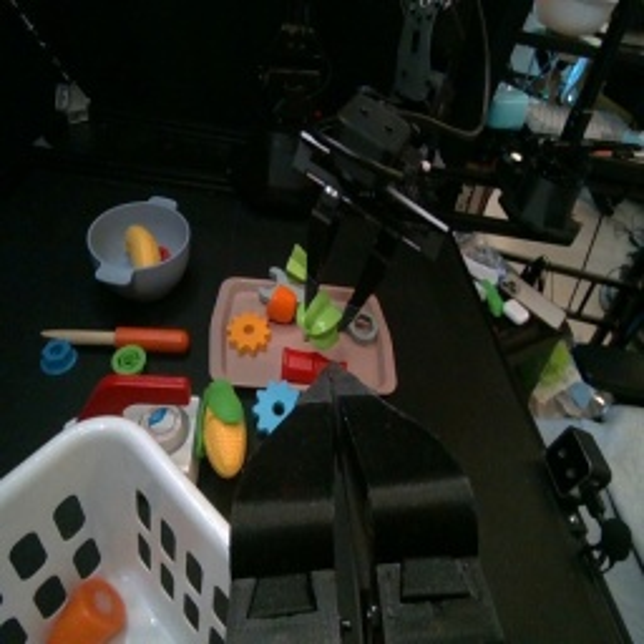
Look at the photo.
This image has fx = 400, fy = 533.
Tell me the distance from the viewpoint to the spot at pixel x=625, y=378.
around 69.8cm
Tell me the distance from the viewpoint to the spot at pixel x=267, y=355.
around 45.4cm
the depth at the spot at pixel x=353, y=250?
around 61.6cm
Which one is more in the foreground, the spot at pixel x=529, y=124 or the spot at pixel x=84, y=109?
the spot at pixel x=84, y=109
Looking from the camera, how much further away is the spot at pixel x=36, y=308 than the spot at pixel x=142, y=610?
around 15.6cm
